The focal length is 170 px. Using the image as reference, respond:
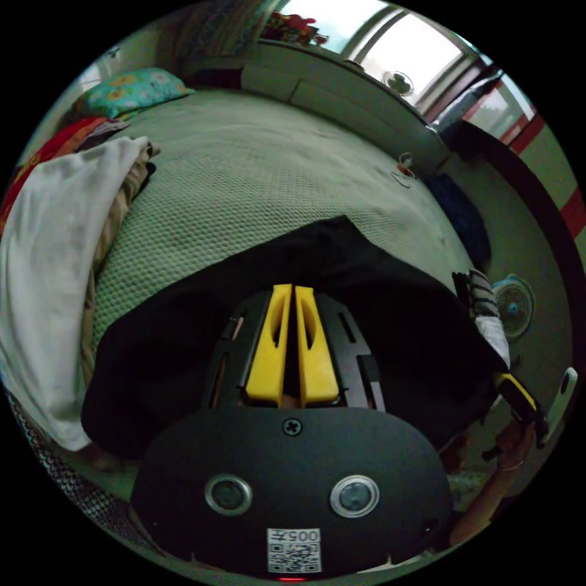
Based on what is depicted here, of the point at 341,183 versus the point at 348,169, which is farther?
the point at 348,169

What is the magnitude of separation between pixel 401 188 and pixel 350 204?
53.9 cm

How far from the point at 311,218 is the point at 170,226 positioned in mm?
202

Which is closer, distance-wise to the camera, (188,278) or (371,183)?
(188,278)

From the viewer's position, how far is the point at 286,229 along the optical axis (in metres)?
0.229

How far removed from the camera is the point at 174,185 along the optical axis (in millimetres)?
180

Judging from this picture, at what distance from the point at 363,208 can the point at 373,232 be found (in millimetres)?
67

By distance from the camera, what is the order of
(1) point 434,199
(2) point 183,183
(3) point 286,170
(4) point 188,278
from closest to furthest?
(4) point 188,278 < (2) point 183,183 < (3) point 286,170 < (1) point 434,199

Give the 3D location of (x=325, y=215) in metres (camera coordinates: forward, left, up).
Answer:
(0.272, -0.052, 0.139)

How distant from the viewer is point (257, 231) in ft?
0.688

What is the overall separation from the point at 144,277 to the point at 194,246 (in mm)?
65

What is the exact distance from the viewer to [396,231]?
36.3 centimetres

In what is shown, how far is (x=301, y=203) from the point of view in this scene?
0.261 meters

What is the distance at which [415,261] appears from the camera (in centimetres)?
35.0

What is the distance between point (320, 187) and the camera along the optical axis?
30.3cm

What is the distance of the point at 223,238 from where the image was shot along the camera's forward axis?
0.188 metres

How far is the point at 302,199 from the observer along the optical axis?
0.870 ft

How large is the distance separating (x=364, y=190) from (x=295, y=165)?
0.199 meters

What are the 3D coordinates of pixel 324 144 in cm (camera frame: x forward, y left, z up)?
(46.1, -10.5, 54.1)

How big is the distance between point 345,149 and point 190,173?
65.0 centimetres

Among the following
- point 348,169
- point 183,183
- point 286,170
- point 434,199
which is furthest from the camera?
point 434,199

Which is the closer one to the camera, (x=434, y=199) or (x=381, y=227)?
(x=381, y=227)

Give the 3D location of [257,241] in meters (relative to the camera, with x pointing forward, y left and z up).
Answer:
(0.205, 0.047, 0.069)
